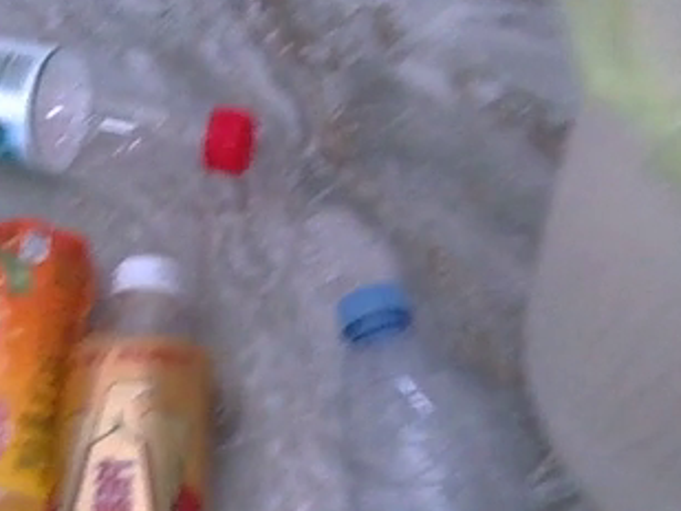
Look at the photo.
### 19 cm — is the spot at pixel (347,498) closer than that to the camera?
No

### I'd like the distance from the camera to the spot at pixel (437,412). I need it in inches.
About 14.6 in

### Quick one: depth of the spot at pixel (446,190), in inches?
About 17.6 in

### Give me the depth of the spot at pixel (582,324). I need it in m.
About 0.289 m

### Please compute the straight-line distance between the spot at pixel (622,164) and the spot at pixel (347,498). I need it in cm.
About 21.6 cm

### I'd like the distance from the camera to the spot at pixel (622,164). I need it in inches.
About 8.4 in

